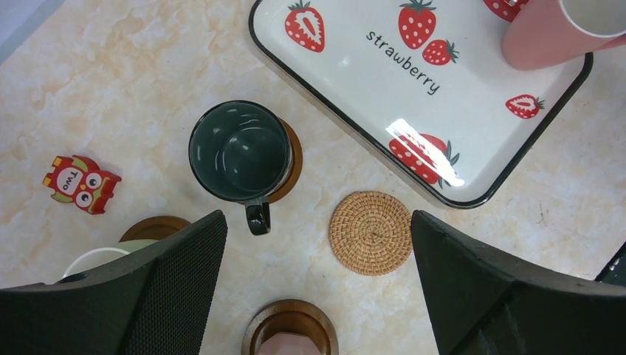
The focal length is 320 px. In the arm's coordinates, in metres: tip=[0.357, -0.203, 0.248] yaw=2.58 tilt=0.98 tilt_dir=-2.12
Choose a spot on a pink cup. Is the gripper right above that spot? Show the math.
Pink cup: at (562, 29)
Where the gripper would land: (321, 215)
Error right in the image ≈ 0.223 m
Error up in the image ≈ 0.172 m
Image right, in the arm's axes = (cos(yaw), sin(yaw)) = (cos(2.58), sin(2.58)) = (-0.846, 0.533)
Image up, in the arm's axes = (-sin(yaw), cos(yaw)) = (-0.533, -0.846)
Move = error right · image right + error up · image up = 0.223 · (-0.846, 0.533) + 0.172 · (-0.533, -0.846) = (-0.280, -0.027) m
New position = tip + move = (0.357, -0.203) + (-0.280, -0.027) = (0.077, -0.230) m
Distance to move = √((-0.280)² + (-0.027)²) = 0.281 m
Lined up (within 0.02 m)? 0.281 ≥ 0.02, so no
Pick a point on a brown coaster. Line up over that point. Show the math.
Brown coaster: at (290, 316)
Where the gripper would land: (321, 215)
Error right in the image ≈ -0.035 m
Error up in the image ≈ -0.113 m
Image right, in the arm's axes = (cos(yaw), sin(yaw)) = (cos(2.58), sin(2.58)) = (-0.846, 0.533)
Image up, in the arm's axes = (-sin(yaw), cos(yaw)) = (-0.533, -0.846)
Move = error right · image right + error up · image up = -0.035 · (-0.846, 0.533) + (-0.113) · (-0.533, -0.846) = (0.090, 0.077) m
New position = tip + move = (0.357, -0.203) + (0.090, 0.077) = (0.447, -0.126) m
Distance to move = √(0.090² + 0.077²) = 0.118 m
Lined up before the move (within 0.02 m)? 0.118 ≥ 0.02, so no
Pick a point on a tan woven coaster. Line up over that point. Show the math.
Tan woven coaster: at (370, 222)
Where the gripper would land: (321, 215)
Error right in the image ≈ 0.057 m
Error up in the image ≈ -0.008 m
Image right, in the arm's axes = (cos(yaw), sin(yaw)) = (cos(2.58), sin(2.58)) = (-0.846, 0.533)
Image up, in the arm's axes = (-sin(yaw), cos(yaw)) = (-0.533, -0.846)
Move = error right · image right + error up · image up = 0.057 · (-0.846, 0.533) + (-0.008) · (-0.533, -0.846) = (-0.044, 0.037) m
New position = tip + move = (0.357, -0.203) + (-0.044, 0.037) = (0.313, -0.166) m
Distance to move = √((-0.044)² + 0.037²) = 0.057 m
Lined up before the move (within 0.02 m)? 0.057 ≥ 0.02, so no
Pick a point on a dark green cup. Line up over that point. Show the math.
Dark green cup: at (240, 144)
Where the gripper would land: (321, 215)
Error right in the image ≈ -0.093 m
Error up in the image ≈ 0.080 m
Image right, in the arm's axes = (cos(yaw), sin(yaw)) = (cos(2.58), sin(2.58)) = (-0.846, 0.533)
Image up, in the arm's axes = (-sin(yaw), cos(yaw)) = (-0.533, -0.846)
Move = error right · image right + error up · image up = -0.093 · (-0.846, 0.533) + 0.080 · (-0.533, -0.846) = (0.036, -0.117) m
New position = tip + move = (0.357, -0.203) + (0.036, -0.117) = (0.393, -0.320) m
Distance to move = √(0.036² + (-0.117)²) = 0.122 m
Lined up before the move (within 0.02 m)? 0.122 ≥ 0.02, so no
